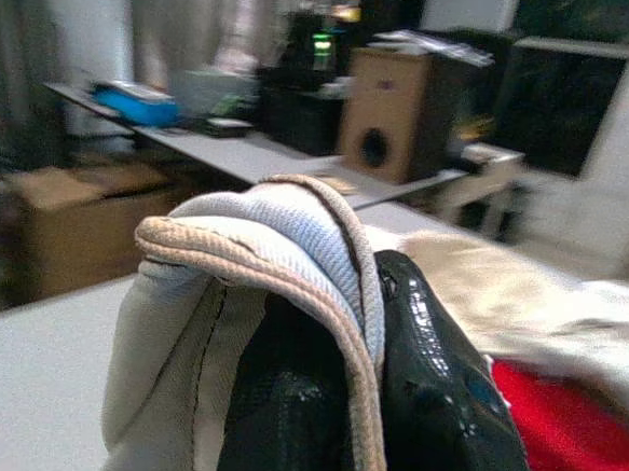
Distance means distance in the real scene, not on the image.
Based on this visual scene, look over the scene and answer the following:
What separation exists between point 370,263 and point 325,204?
0.014 meters

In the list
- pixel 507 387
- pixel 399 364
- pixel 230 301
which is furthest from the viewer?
pixel 507 387

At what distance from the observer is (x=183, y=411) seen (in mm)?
97

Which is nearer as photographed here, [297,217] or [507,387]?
[297,217]

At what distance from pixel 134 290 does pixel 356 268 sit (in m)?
0.044

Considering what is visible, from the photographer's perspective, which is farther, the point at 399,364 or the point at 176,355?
the point at 176,355

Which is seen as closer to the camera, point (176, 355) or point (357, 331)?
point (357, 331)

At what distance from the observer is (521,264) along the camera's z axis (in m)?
0.557

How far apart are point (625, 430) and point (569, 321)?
10.5 centimetres

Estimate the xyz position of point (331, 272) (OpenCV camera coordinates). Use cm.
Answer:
(0.3, 0.5, 6.5)

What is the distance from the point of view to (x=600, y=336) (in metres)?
0.382

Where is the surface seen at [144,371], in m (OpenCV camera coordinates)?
(-0.037, 0.029, 0.093)

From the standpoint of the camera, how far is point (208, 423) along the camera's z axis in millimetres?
95

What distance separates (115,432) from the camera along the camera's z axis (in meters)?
0.101

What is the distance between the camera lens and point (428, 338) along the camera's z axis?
0.202ft

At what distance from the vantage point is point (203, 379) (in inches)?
3.81

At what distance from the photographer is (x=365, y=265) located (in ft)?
0.220

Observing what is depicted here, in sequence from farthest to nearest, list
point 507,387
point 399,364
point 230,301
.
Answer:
1. point 507,387
2. point 230,301
3. point 399,364

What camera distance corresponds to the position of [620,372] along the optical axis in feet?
1.118

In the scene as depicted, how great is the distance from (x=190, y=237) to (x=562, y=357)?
1.285 feet

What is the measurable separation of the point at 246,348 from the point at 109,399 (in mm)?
53

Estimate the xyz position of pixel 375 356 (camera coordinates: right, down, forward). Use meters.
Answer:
(0.009, 0.017, 0.061)
